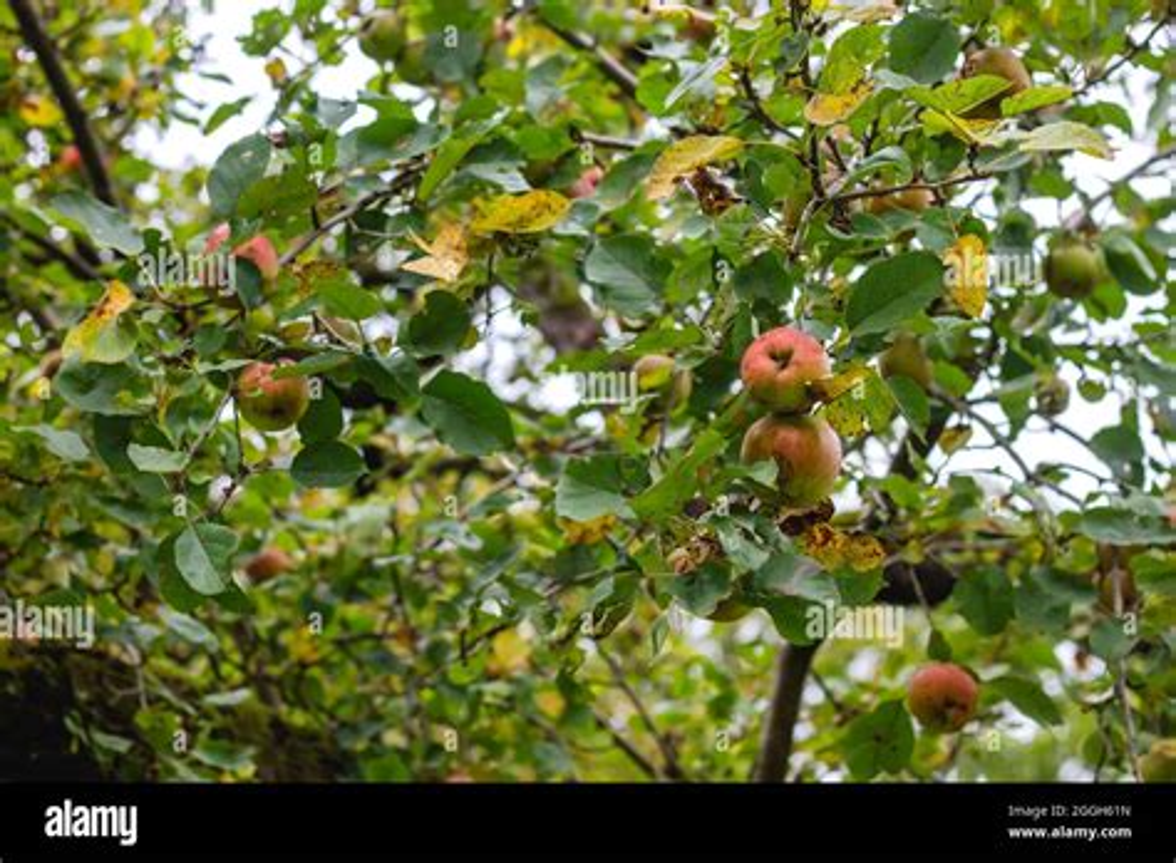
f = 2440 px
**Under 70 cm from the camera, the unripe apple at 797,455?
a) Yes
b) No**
b)

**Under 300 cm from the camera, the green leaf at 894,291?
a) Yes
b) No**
a)

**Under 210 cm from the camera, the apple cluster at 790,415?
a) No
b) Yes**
b)

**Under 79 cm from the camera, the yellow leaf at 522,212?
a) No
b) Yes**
a)

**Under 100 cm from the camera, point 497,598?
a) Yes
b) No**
b)

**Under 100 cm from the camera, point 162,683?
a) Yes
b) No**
b)

